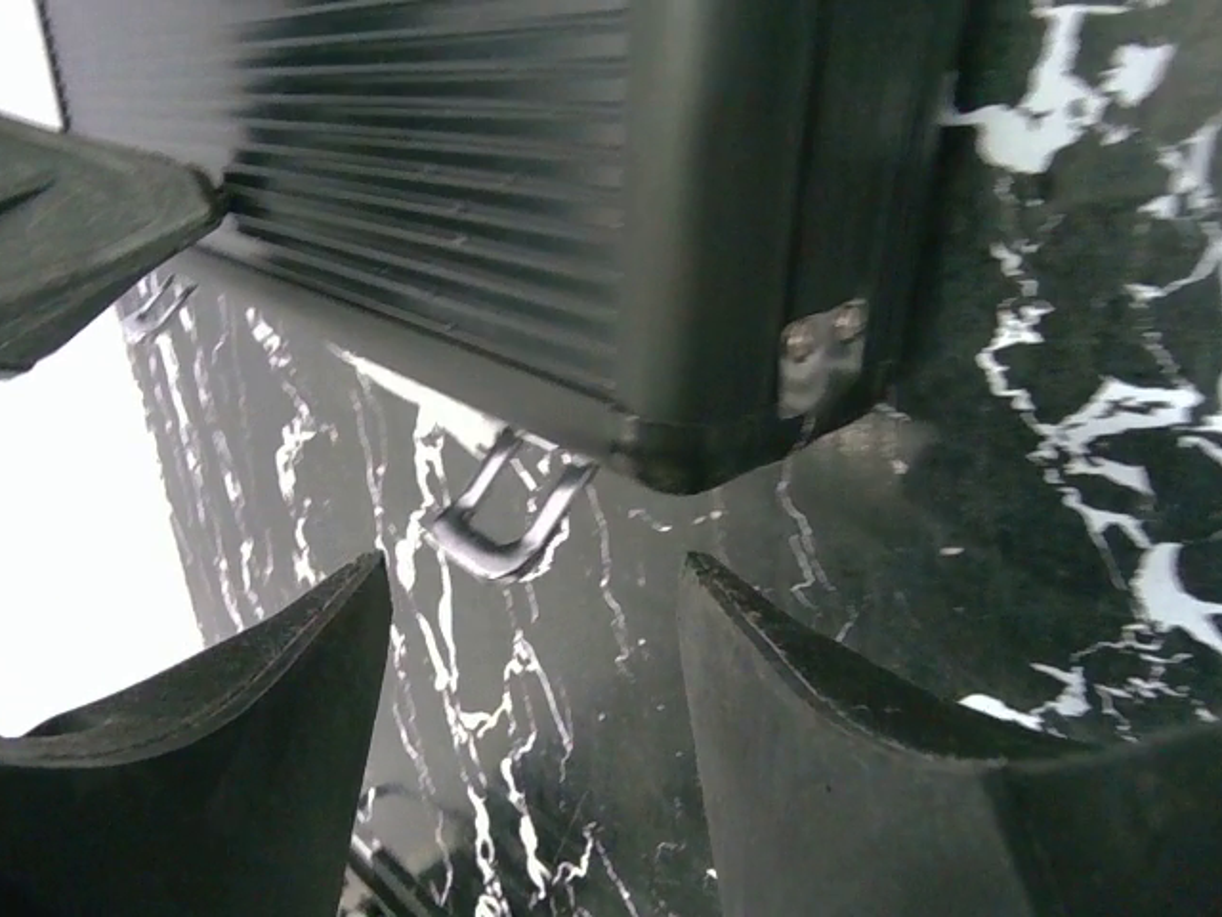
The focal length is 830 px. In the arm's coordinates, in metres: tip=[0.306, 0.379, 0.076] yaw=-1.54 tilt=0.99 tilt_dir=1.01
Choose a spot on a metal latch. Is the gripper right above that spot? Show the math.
Metal latch: pixel (505, 522)
Spot straight below the gripper: (742, 489)
Offset right in the picture: about -0.087 m
Offset up in the picture: about -0.040 m
Picture right, in the arm's axes = (cos(yaw), sin(yaw)) = (cos(-1.54), sin(-1.54)) = (0.031, -1.000)
Picture up, in the arm's axes = (-sin(yaw), cos(yaw)) = (1.000, 0.031)
Move = offset right * picture right + offset up * picture up = -0.087 * (0.031, -1.000) + (-0.040) * (1.000, 0.031) = (-0.043, 0.086) m
Target = tip + move = (0.306, 0.379) + (-0.043, 0.086) = (0.263, 0.465) m
Distance to move = sqrt((-0.043)^2 + 0.086^2) = 0.096 m
Lined up (within 0.02 m)? 0.096 >= 0.02, so no
